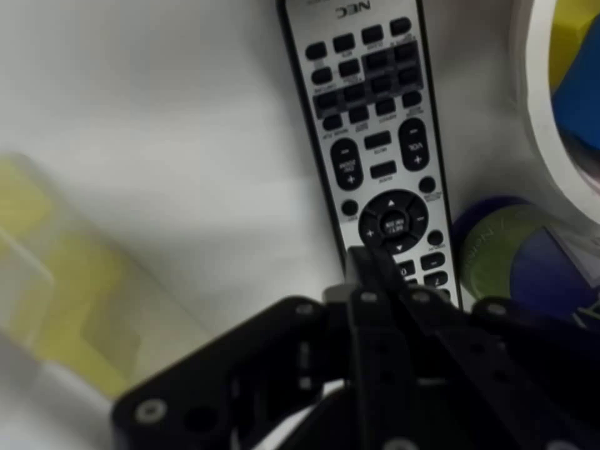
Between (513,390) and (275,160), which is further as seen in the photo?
(275,160)

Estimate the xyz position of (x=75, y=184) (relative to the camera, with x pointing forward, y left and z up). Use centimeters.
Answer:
(19.2, 9.5, 1.7)

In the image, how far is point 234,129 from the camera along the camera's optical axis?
0.193m

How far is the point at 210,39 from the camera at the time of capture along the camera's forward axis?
0.582ft

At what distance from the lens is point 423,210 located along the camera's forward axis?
0.204 meters

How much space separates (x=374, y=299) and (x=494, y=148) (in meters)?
0.125

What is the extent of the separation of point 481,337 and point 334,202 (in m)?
0.103

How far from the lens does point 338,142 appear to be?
18.6cm

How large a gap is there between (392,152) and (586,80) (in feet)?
0.227

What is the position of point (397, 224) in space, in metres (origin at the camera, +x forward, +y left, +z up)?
(0.204, -0.043, 0.000)

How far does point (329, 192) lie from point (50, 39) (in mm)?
123

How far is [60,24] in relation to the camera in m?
0.167

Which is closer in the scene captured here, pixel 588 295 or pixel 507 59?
pixel 588 295

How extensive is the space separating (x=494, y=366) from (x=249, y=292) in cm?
14.7

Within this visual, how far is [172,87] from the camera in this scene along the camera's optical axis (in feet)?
0.598

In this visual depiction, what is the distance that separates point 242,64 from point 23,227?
0.106 metres

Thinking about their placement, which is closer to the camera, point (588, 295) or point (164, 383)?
point (164, 383)

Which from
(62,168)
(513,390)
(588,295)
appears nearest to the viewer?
(513,390)

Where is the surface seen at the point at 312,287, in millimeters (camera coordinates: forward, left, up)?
(229, -6, -31)

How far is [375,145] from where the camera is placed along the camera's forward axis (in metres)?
0.189

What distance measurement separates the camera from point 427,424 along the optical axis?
77 mm

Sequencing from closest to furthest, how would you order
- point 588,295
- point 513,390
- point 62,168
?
point 513,390, point 588,295, point 62,168

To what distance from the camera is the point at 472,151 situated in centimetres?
21.4
